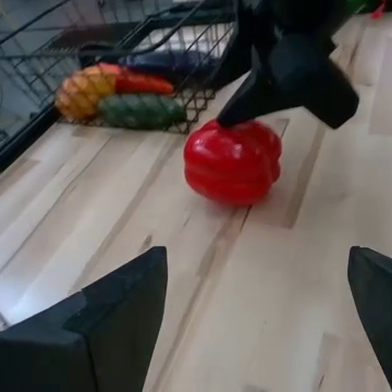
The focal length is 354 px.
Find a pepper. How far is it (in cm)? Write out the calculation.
Pixel: (232, 162)
Opposite edges: (184, 161), (278, 164)
Span in pixels = sqrt((278 - 184)^2 + (164 - 161)^2) = 94 px
Actual span ≈ 8.3 cm
Distance from the camera = focal length * actual span / span in pixels = 354 * 8.3 / 94 = 31.3 cm
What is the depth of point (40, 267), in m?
0.34
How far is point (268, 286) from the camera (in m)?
0.27
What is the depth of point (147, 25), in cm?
70.3
